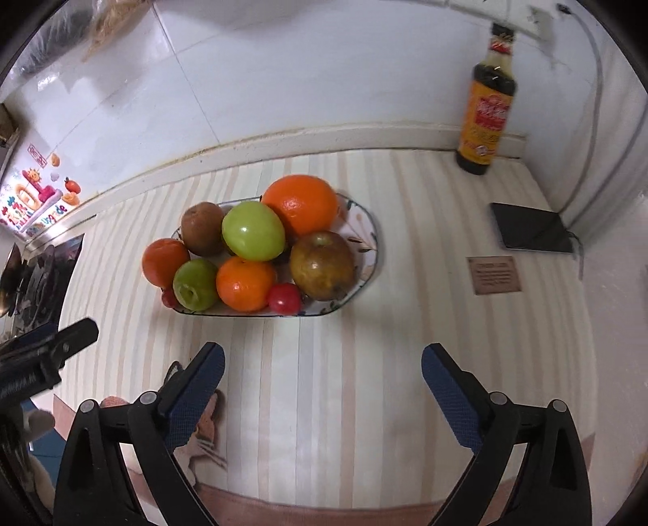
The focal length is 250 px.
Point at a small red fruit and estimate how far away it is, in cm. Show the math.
Position in the image: (284, 296)
Endpoints: (267, 299), (301, 299)
Size in pixels = 301 - 267 = 34 px
Physical size ≈ 3.2 cm
Distance = focal length * physical size / size in pixels = 250 * 3.2 / 34 = 23.5 cm
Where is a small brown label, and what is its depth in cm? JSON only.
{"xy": [496, 274], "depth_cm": 25.0}
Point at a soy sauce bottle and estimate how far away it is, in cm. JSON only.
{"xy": [489, 130], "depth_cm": 24.0}
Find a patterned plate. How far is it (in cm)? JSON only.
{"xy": [354, 223], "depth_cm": 28.3}
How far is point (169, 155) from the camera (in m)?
0.360
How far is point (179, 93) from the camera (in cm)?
25.1
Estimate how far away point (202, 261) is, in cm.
24.5
